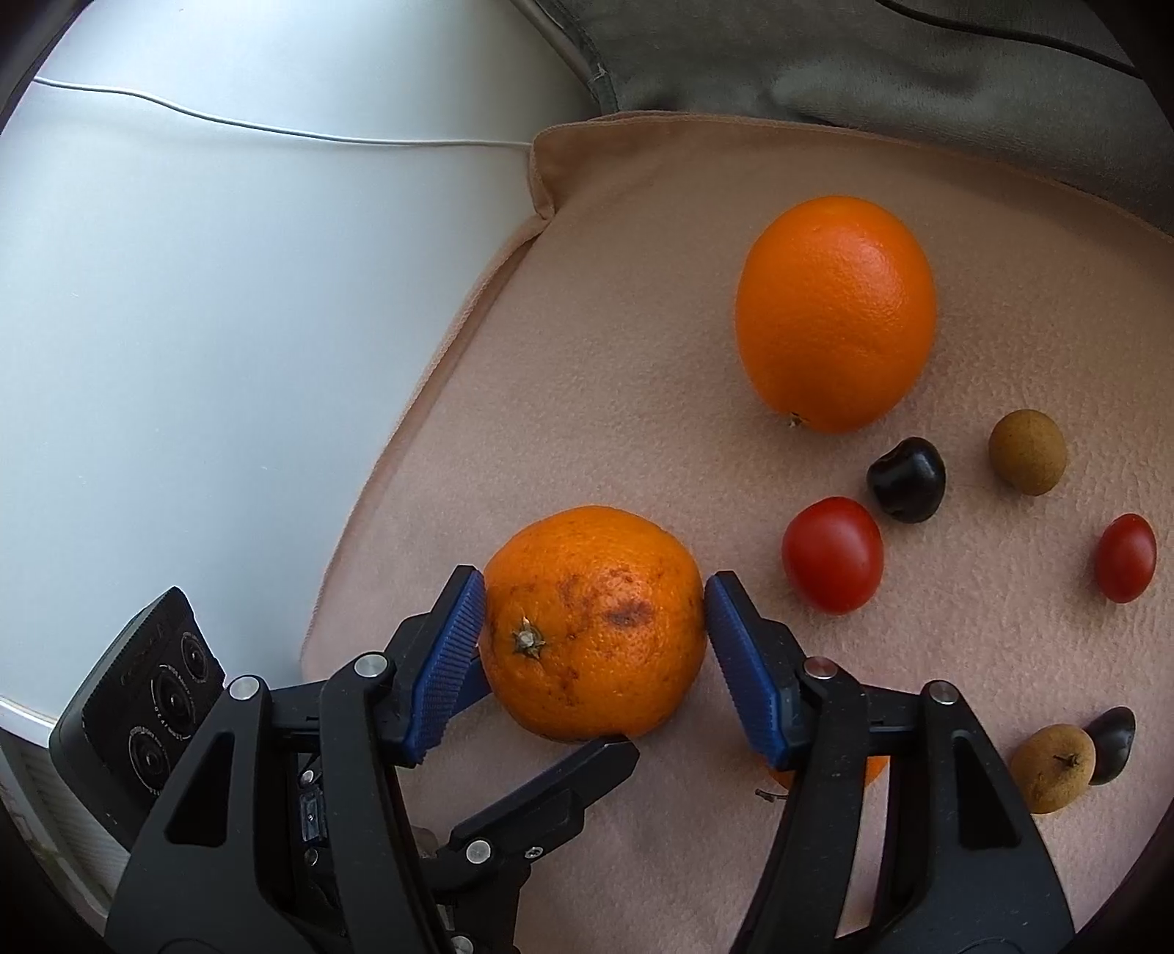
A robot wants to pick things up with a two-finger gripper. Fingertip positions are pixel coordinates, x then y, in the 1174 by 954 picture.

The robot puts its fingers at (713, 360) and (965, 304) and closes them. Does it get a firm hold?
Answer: Yes

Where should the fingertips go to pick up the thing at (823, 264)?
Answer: [[710, 336], [971, 318]]

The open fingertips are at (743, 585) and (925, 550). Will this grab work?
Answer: Yes

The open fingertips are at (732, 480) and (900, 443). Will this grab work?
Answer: No

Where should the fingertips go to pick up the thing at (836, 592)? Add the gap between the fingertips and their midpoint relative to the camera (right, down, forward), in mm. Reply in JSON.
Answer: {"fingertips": [[766, 570], [900, 552]], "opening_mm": 42, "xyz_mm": [72, 29, 118]}

